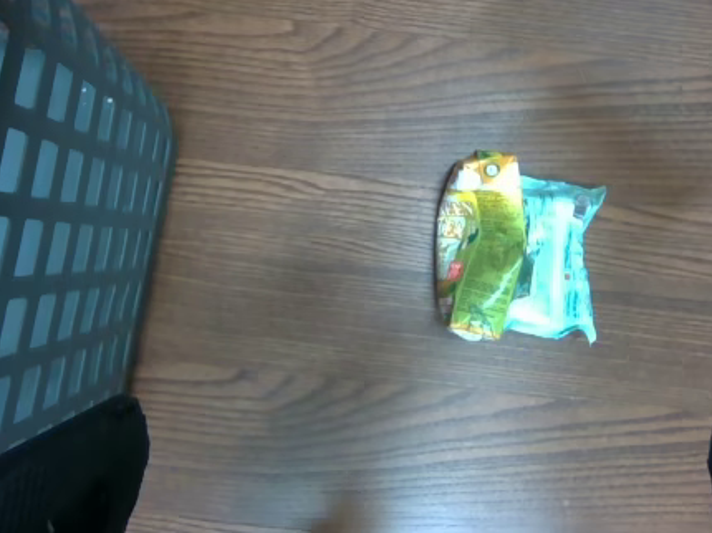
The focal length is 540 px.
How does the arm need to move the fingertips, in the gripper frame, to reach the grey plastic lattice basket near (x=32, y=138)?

16.6cm to the left / 0.9cm up / 15.4cm forward

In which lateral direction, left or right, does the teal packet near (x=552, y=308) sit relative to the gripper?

Right

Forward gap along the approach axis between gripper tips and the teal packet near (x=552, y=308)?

About 26.6cm

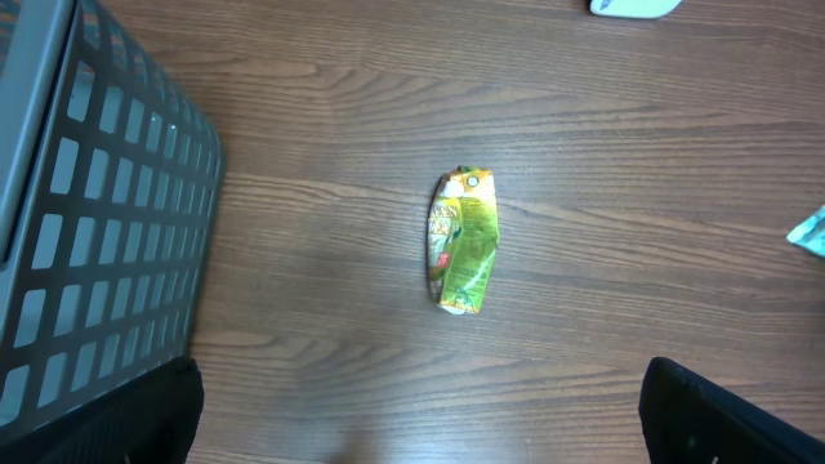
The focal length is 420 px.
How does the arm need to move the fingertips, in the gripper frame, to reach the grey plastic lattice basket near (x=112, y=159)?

16.6cm to the left / 0.8cm up / 15.3cm forward

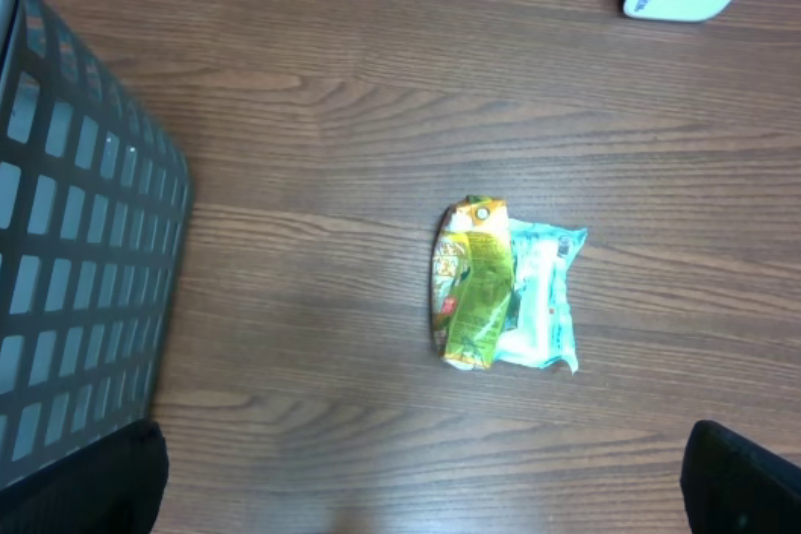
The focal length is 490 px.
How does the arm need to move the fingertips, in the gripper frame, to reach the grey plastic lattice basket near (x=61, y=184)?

16.6cm to the left / 0.9cm up / 15.4cm forward

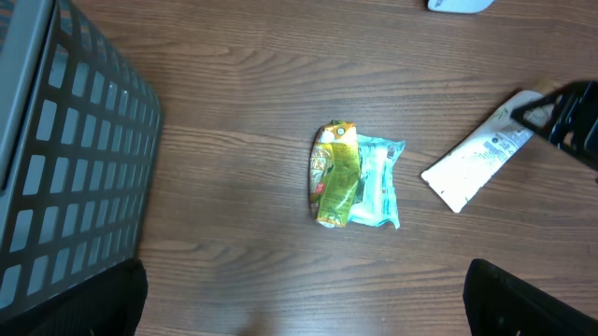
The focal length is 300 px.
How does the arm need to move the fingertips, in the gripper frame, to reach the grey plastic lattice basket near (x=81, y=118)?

16.7cm to the left / 0.6cm up / 15.3cm forward

